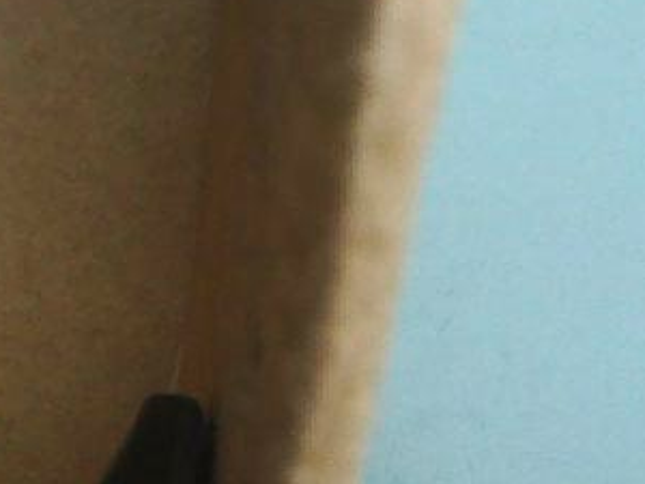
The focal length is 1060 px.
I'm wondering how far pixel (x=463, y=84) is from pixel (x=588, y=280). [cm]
Straight line: 8.0 centimetres.

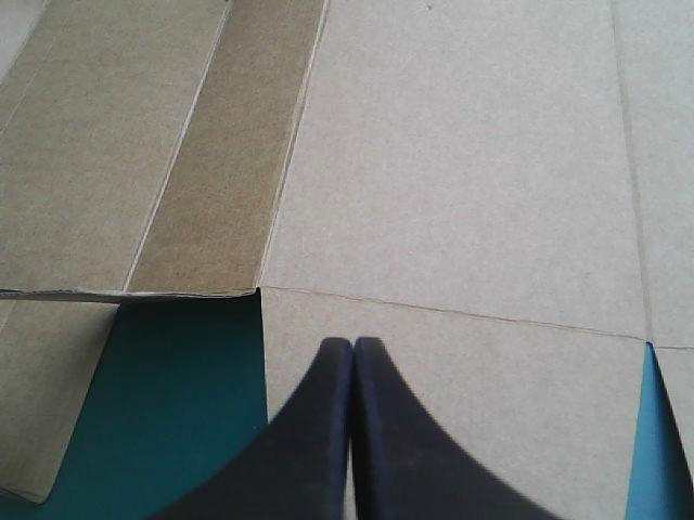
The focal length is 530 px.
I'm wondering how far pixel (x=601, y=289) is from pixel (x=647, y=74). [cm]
Straight line: 14.0 centimetres.

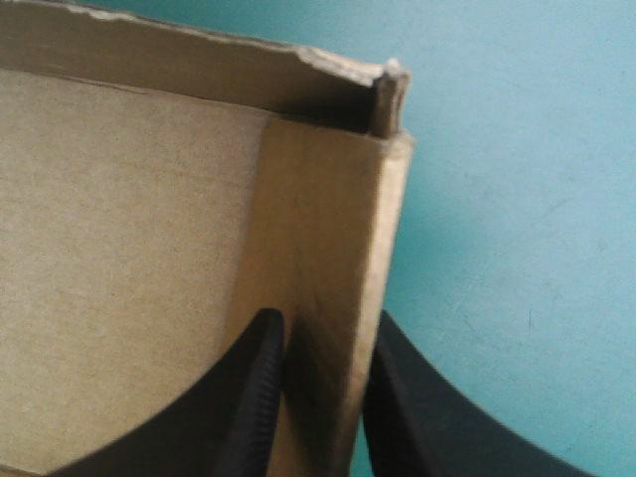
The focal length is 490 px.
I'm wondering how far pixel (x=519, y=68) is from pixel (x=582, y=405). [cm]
Straight line: 12.7 centimetres.

